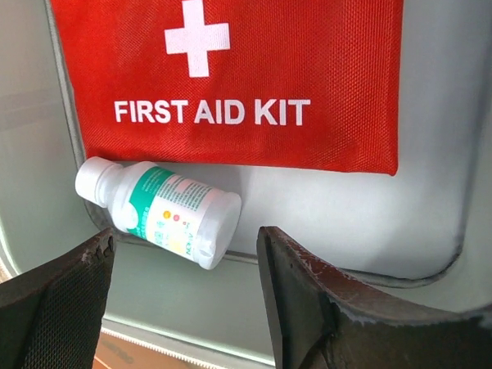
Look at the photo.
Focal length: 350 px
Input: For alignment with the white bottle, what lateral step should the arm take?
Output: Left: 0.8 centimetres
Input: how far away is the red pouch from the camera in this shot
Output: About 17.2 centimetres
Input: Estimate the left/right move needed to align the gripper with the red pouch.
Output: Right: 1.9 centimetres
